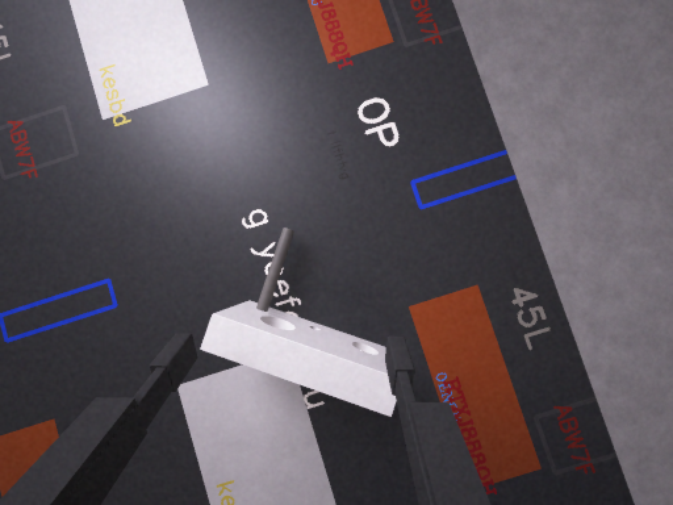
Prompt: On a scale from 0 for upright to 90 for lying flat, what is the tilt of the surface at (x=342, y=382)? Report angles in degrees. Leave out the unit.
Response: 90

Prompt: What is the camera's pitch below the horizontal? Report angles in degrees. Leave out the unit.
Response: 87

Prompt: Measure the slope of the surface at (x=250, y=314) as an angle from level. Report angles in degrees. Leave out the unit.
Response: 90

